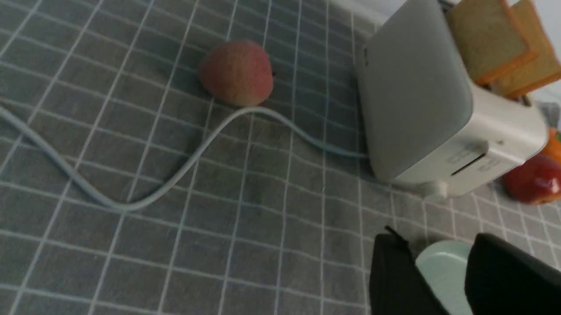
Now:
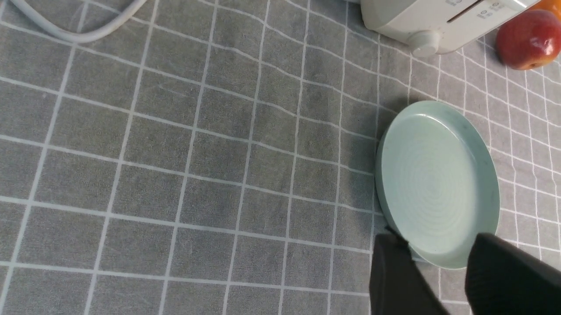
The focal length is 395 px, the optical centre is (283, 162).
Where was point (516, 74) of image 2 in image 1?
[530, 209]
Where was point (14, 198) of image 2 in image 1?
out of view
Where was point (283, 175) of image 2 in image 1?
out of view
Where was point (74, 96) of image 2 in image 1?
[121, 256]
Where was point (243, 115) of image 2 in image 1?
[270, 264]
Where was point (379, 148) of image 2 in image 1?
hidden
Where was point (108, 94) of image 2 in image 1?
[151, 252]
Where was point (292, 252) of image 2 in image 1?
out of view
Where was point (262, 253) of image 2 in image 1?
out of view
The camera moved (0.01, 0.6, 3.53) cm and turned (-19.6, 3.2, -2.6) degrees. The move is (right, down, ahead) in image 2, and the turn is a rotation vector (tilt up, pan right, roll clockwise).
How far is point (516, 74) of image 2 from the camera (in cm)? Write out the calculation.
In image 1: (530, 209)
Lens distortion: small
With the camera's turn undone = (530, 209) rotated by (19.6, -3.2, 2.6) degrees = (504, 84)
Shift in x = 504 − 516 = -12 px
Pixels from centre = 504 − 283 = 221 px
Depth = (focal length × move right − pixels from centre × move ahead) ÷ shift = (395 × 0.01 − 221 × 3.53) ÷ (-12) = (3.95 − 780.13) ÷ (-12) = -776.18 ÷ (-12) = 64.7 cm
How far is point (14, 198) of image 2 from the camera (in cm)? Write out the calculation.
In image 1: out of view, so can't triangulate
Depth ≈ 25.1 cm
